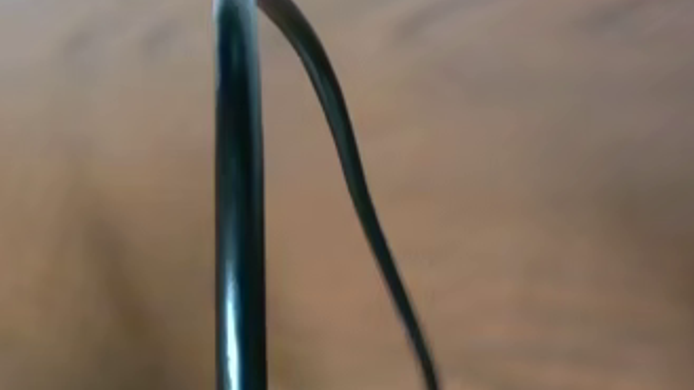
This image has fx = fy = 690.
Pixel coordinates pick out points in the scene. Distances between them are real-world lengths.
What's the length of the vector from point column 41, row 161 to point column 484, row 106? Tell me briefly.

My estimate is 329 millimetres.

What depth would a depth sensor at the camera report for point column 519, row 167? Tell me briefly.

The camera is 383 millimetres from point column 519, row 167.

which is nearer, point column 363, row 338 or point column 70, row 49
Tell me briefly.

Point column 363, row 338 is in front.

Quick check: how far is point column 519, row 167 from point column 252, row 190? Tell me briefly.

~319 millimetres

